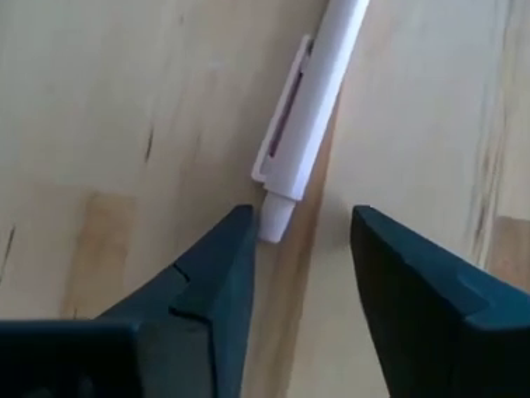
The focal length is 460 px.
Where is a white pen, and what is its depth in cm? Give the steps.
Pixel: (290, 145)
Edges: (298, 54), (346, 71)
Apparent size = sqrt((346 - 298)**2 + (71 - 54)**2) = 51 px
Physical size ~ 1.2 cm
Distance from the camera = focal length * physical size / apparent size = 460 * 1.2 / 51 = 10.8 cm
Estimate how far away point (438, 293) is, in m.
0.065
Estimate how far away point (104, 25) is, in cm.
10.8
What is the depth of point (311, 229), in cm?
10.8
